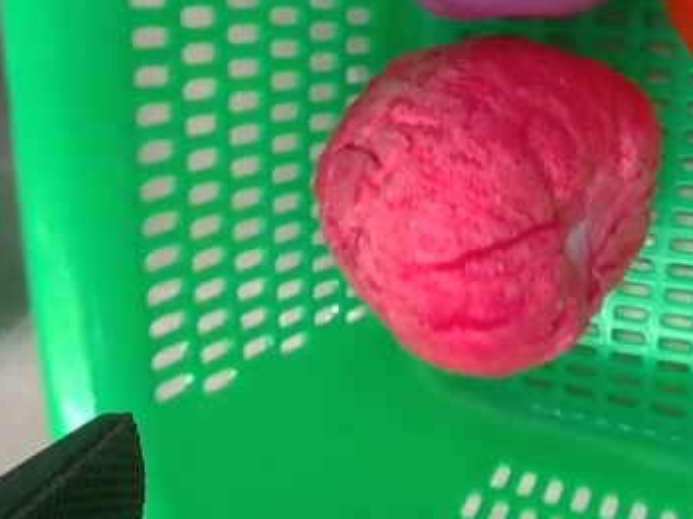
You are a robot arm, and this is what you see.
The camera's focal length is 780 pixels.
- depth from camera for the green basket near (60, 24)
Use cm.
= 13.1
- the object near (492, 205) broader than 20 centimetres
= no
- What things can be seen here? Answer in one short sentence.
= There is a wrinkled pinkish-red round object in a green plastic basket, with parts of a purple object and an orange object at the top edge.
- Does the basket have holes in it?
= Yes, many small holes.
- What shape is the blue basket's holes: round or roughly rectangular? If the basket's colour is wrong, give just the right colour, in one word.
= Green
